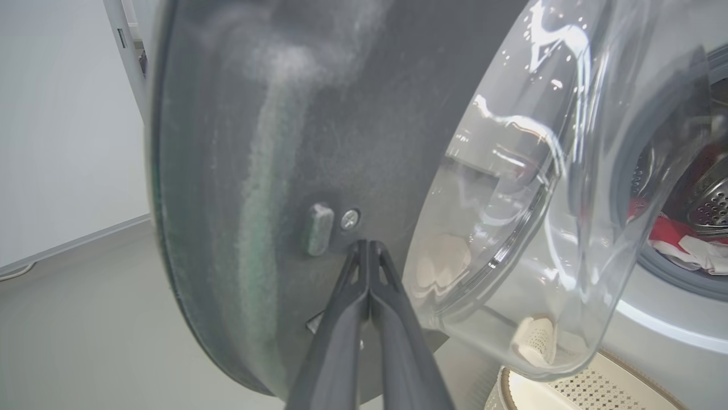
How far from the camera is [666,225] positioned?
1.273 ft

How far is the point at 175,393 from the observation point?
40.7 centimetres

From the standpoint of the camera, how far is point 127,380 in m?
0.402

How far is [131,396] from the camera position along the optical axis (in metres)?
0.390

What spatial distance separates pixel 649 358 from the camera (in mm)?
385

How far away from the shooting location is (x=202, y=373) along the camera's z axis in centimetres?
43.9

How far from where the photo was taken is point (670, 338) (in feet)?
1.212

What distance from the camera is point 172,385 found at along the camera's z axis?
415mm

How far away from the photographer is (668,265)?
365 mm

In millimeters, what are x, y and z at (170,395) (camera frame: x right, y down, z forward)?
(-293, 268, 403)
